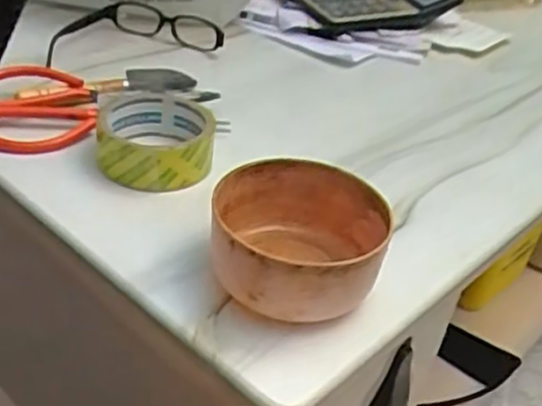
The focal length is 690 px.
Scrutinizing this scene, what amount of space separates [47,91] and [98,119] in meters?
0.057

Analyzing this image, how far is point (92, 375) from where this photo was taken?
1.013 m

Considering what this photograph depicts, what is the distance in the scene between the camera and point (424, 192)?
56.5cm

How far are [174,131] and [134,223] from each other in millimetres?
121

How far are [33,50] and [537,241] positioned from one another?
72.6 centimetres

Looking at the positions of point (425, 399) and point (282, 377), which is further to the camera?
point (425, 399)

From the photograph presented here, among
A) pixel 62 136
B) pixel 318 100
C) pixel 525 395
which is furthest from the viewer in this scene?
pixel 525 395

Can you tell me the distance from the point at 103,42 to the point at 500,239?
439 millimetres

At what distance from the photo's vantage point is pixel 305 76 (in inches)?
28.31

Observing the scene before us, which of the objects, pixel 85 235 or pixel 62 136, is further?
pixel 62 136

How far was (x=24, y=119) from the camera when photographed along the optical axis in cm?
56.8

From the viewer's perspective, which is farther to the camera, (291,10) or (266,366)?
(291,10)

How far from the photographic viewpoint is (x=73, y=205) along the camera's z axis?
1.579 feet

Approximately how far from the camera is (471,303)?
99.4 centimetres

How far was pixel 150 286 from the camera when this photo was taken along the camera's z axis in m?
0.431

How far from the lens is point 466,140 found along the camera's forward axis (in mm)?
633

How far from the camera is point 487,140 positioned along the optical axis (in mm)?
633

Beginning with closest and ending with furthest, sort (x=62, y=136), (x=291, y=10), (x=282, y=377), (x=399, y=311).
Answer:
(x=282, y=377), (x=399, y=311), (x=62, y=136), (x=291, y=10)

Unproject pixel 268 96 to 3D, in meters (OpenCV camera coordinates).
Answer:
(-0.002, -0.110, 0.710)

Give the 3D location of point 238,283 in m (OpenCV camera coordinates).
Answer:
(-0.019, 0.047, 0.407)

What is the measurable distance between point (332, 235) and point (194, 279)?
0.336 feet

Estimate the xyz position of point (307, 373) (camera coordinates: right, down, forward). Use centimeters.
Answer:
(2.0, 9.6, 38.9)

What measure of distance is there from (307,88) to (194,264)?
322 millimetres
